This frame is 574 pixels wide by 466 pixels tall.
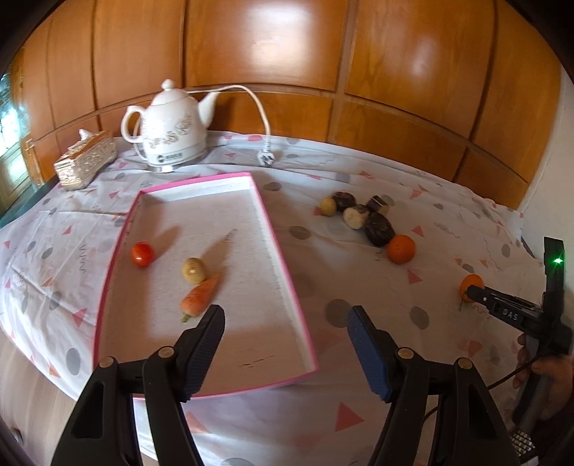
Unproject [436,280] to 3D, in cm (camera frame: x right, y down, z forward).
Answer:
(21.5, 4.3, 25.7)

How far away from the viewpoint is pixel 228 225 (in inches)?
11.07

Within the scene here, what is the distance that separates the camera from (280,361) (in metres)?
0.168

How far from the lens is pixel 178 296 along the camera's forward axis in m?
0.201

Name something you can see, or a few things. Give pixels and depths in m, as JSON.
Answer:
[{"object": "small orange carrot", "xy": [201, 295], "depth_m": 0.188}, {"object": "white ceramic electric kettle", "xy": [172, 136], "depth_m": 0.350}, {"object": "shallow pink-rimmed white tray", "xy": [284, 273], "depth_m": 0.200}, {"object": "tan round fruit", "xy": [194, 270], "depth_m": 0.200}, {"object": "small red tomato", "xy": [142, 254], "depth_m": 0.208}]

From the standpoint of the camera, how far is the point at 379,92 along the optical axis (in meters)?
0.372

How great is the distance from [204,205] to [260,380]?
0.823 ft

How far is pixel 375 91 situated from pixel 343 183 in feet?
0.840

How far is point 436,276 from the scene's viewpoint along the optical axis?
261 mm

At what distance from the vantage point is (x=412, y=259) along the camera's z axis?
0.281m

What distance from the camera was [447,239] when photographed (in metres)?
0.329

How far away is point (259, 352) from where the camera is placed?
6.81 inches

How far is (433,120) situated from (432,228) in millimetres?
299

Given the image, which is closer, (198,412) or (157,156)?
(198,412)

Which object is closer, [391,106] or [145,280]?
[145,280]

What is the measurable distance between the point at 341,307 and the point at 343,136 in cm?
42.8

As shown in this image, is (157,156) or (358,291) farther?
(157,156)

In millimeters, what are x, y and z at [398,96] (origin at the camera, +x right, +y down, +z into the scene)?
(260, -353, 368)
